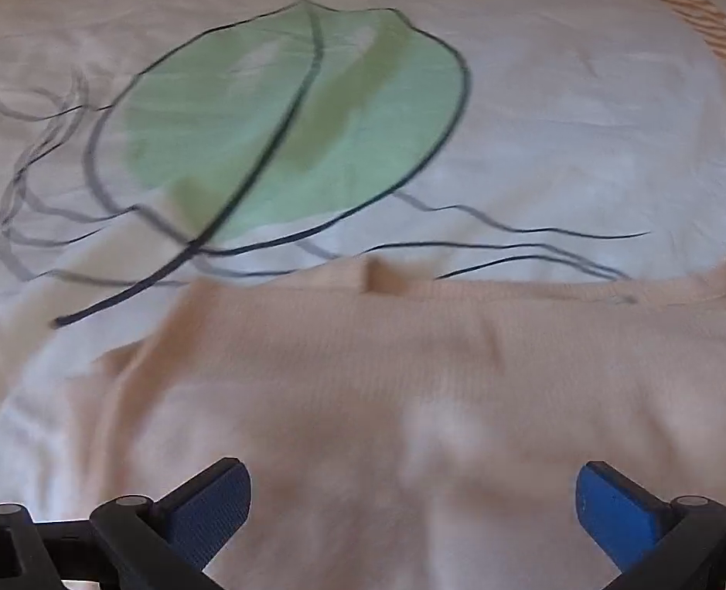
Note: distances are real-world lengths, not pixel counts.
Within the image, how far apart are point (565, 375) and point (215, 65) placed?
308 mm

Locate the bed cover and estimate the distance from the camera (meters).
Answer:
(342, 12), 0.417 meters

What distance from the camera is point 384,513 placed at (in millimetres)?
181

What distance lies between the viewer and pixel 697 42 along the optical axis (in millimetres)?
465

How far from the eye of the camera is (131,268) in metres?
0.254

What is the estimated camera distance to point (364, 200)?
282mm

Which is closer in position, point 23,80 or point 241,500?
point 241,500

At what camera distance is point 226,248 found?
0.882 feet

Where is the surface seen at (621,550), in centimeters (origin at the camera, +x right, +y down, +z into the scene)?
(5.4, 5.3, 10.4)

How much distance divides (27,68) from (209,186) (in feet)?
0.781

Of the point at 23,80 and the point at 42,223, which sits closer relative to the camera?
the point at 42,223

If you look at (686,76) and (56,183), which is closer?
(56,183)

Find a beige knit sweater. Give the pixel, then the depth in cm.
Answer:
[497,376], 21.5 cm

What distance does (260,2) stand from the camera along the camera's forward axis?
430 mm

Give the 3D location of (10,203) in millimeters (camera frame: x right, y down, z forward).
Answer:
(-200, -54, 280)

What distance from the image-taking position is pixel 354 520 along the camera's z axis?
0.178 meters

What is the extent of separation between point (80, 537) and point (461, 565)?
12.6cm

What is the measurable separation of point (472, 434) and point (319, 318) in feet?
0.243

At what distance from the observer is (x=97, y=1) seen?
0.433 meters
